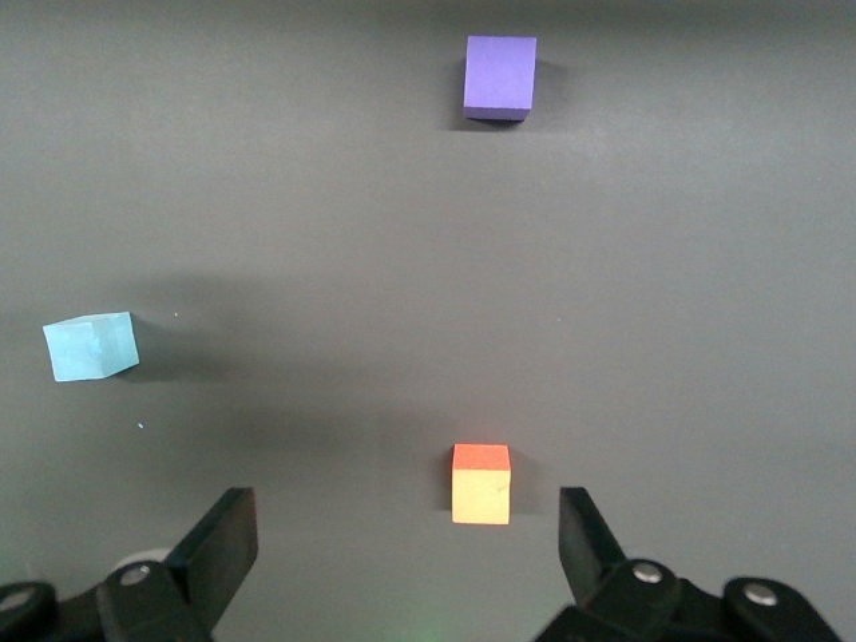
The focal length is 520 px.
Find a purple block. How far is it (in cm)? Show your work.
Location: (500, 60)
Endpoints: (466, 76), (533, 79)
Apparent size = √((533 − 466)² + (79 − 76)²) = 67 px
True size ≈ 5.9 cm
Depth = focal length × true size / apparent size = 520 × 5.9 / 67 = 45.8 cm
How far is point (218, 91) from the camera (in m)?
0.537
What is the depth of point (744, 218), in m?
0.522
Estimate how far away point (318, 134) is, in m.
0.538
